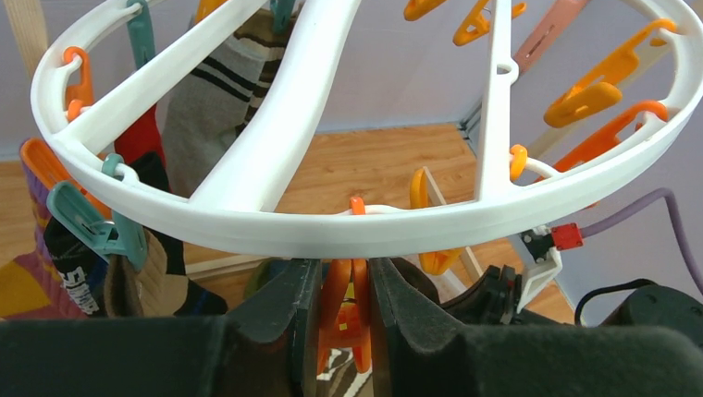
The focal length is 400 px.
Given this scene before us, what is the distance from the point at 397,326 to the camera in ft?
0.242

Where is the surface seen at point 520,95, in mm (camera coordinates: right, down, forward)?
(390, -239, 925)

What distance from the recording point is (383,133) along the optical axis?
2.901 ft

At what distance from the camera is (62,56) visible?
166 mm

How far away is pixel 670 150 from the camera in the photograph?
684 millimetres

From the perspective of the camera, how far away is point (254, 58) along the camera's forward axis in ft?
1.258

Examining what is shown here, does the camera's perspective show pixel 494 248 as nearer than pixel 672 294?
No

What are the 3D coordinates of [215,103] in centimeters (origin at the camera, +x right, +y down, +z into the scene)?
(-14.6, -10.2, 42.8)

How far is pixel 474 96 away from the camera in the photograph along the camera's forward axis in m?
0.967

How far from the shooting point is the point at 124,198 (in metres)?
0.121

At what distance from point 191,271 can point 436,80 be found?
608mm

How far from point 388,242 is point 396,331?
44mm

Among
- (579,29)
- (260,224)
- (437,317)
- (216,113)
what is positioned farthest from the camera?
(579,29)

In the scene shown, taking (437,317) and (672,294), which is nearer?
(437,317)

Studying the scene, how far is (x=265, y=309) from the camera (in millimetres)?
84

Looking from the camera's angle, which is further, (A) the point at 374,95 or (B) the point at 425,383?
(A) the point at 374,95

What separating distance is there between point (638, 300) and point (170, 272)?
338 mm

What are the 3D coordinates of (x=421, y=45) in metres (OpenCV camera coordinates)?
(0.128, -0.281, 0.735)

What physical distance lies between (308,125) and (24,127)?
59.3 cm

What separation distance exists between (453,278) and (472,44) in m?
0.470

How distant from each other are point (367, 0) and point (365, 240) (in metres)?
0.579

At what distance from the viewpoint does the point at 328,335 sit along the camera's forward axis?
4.86 inches

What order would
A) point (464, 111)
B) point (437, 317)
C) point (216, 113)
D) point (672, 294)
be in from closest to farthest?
point (437, 317)
point (672, 294)
point (216, 113)
point (464, 111)
